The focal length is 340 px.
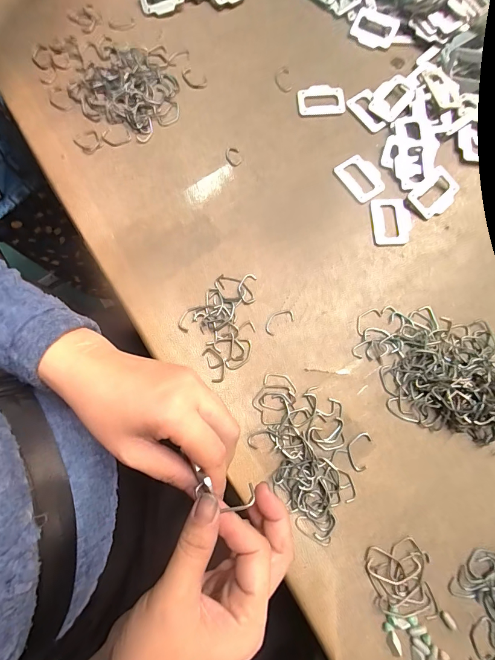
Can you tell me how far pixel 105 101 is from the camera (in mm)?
385

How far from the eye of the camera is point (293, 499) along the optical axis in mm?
296

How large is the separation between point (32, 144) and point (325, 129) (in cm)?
32.5

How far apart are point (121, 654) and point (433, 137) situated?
1.634ft

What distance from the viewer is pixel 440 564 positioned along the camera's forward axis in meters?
0.28

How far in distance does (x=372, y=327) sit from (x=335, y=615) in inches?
9.63

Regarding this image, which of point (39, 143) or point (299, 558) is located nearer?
point (299, 558)

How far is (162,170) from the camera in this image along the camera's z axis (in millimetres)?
368

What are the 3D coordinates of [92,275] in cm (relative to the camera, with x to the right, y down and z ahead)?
(-33.3, -11.7, 72.6)

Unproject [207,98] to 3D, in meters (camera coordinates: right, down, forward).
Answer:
(-0.046, -0.268, 0.392)

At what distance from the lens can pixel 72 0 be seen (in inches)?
16.41

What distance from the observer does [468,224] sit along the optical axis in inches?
14.02

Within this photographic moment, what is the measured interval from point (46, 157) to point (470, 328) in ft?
1.55

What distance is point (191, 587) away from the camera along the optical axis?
0.566ft

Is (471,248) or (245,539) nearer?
(245,539)

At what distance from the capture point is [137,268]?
346mm

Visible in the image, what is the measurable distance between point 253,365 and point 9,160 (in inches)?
16.79

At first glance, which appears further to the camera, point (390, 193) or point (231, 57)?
point (231, 57)

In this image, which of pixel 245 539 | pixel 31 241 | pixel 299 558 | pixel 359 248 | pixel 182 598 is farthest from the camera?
pixel 31 241

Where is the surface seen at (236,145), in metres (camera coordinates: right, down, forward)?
(-0.012, -0.204, 0.374)

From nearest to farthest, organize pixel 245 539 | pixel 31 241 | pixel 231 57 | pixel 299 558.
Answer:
1. pixel 245 539
2. pixel 299 558
3. pixel 231 57
4. pixel 31 241

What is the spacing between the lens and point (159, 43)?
40.4 centimetres

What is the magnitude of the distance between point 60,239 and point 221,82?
396 millimetres
